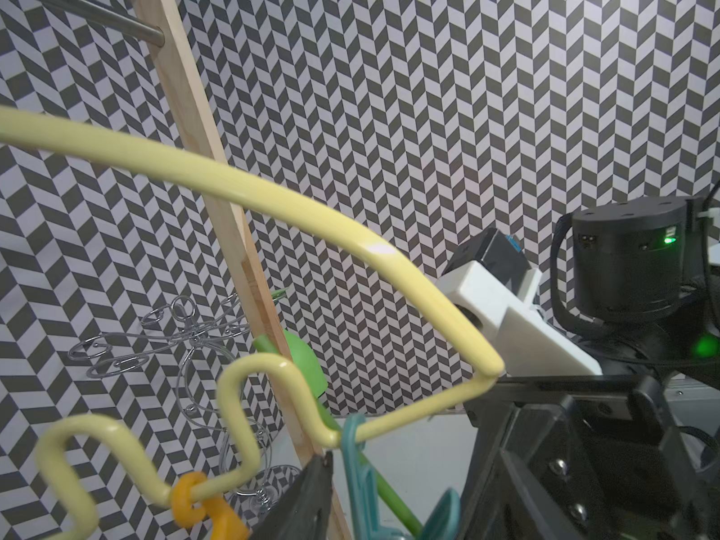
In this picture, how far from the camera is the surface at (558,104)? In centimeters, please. 46.9 centimeters
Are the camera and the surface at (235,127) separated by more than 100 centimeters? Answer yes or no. no
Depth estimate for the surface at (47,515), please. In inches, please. 14.2 inches
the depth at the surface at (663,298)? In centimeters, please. 15.1 centimeters
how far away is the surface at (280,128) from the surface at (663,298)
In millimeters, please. 592 millimeters
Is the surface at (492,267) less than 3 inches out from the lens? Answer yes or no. no
